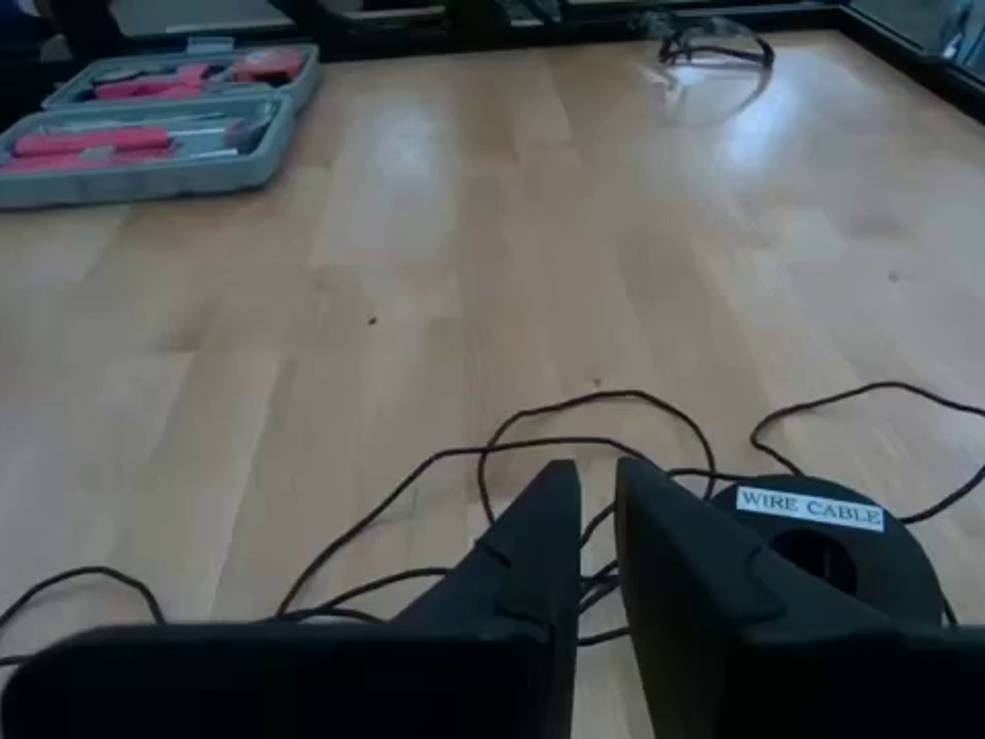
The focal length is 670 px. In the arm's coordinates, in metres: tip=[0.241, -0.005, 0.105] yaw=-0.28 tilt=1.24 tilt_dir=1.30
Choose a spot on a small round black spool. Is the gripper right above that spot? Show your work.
Small round black spool: pixel (871, 563)
Spot straight below the gripper: below the image
Error right in the image ≈ 0.077 m
Error up in the image ≈ 0.033 m
Image right, in the arm's axes = (cos(yaw), sin(yaw)) = (cos(-0.28), sin(-0.28)) = (0.961, -0.276)
Image up, in the arm's axes = (-sin(yaw), cos(yaw)) = (0.276, 0.961)
Move = error right * image right + error up * image up = 0.077 * (0.961, -0.276) + 0.033 * (0.276, 0.961) = (0.083, 0.010) m
Target = tip + move = (0.241, -0.005) + (0.083, 0.010) = (0.324, 0.005) m
Distance to move = sqrt(0.083^2 + 0.010^2) = 0.084 m
Lined up (within 0.02 m)? 0.084 >= 0.02, so no
